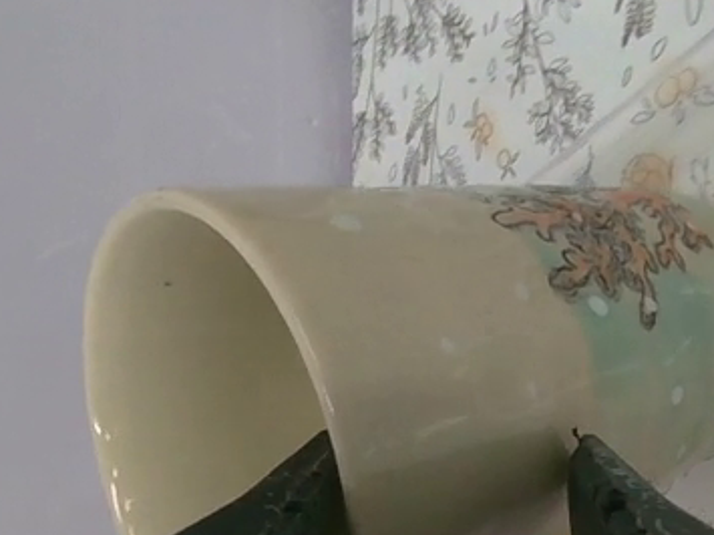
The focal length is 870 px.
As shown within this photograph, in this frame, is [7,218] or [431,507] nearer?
[431,507]

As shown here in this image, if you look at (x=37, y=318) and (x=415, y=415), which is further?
(x=37, y=318)

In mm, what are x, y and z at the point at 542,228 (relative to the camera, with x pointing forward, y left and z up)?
(159, -35, 7)

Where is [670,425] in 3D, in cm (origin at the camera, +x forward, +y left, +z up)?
(16.6, -6.3, -3.2)

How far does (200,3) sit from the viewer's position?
1.061 feet

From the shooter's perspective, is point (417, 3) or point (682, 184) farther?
point (417, 3)

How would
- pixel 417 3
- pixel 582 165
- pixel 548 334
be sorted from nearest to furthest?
1. pixel 548 334
2. pixel 582 165
3. pixel 417 3

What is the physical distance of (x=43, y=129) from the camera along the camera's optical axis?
0.293 m

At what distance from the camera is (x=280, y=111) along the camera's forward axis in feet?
1.128

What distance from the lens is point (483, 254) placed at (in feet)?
0.471

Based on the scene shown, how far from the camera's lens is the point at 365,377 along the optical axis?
0.117m

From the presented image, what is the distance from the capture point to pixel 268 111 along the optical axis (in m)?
0.341

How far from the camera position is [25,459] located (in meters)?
0.293

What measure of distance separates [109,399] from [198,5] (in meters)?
0.190

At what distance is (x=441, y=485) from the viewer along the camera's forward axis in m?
0.123

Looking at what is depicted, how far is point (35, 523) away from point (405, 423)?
0.714ft

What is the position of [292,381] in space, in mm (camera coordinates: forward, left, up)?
(188, 13, -25)

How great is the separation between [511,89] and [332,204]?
0.519 feet

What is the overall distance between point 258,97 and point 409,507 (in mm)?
243

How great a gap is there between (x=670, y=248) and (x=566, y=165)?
0.281 ft

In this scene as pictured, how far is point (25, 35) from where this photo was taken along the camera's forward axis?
288mm

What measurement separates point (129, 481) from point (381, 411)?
0.251 ft

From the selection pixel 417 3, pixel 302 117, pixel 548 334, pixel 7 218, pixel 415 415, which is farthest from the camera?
pixel 302 117
